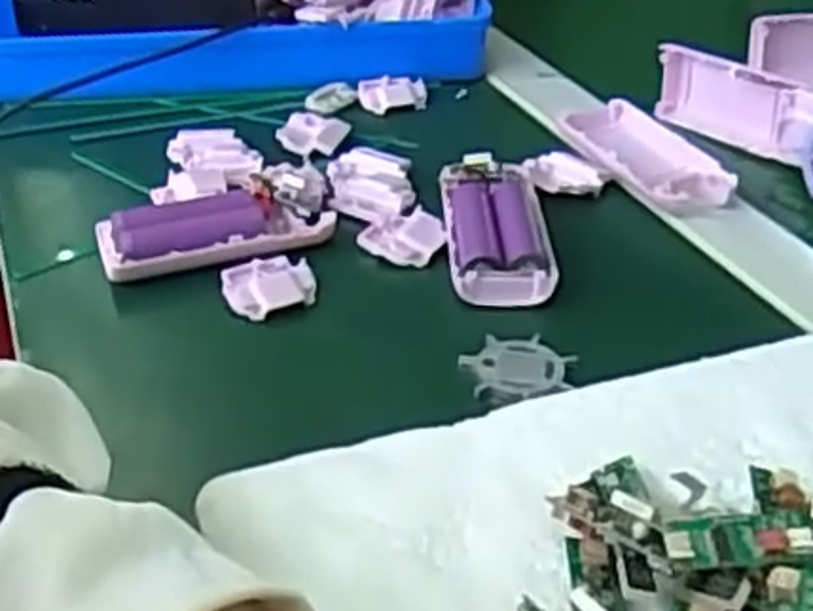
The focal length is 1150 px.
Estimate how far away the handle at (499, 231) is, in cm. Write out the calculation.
Endpoints: (488, 153), (488, 308)
Actual span ~ 7.0 cm
Apparent span = 308 - 153 = 155 px
Distance from the camera = focal length * actual span / apparent span = 1150 * 7.0 / 155 = 51.9 cm
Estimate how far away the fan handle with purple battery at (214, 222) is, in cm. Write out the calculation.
Endpoints: (98, 256), (333, 212)
Actual span ~ 11.0 cm
Apparent span = sqrt((333 - 98)**2 + (256 - 212)**2) = 239 px
Distance from the camera = focal length * actual span / apparent span = 1150 * 11.0 / 239 = 52.9 cm
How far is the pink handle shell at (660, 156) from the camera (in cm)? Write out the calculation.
Endpoints: (576, 111), (722, 208)
Actual span ~ 8.8 cm
Apparent span = sqrt((722 - 576)**2 + (208 - 111)**2) = 175 px
Distance from the camera = focal length * actual span / apparent span = 1150 * 8.8 / 175 = 57.8 cm
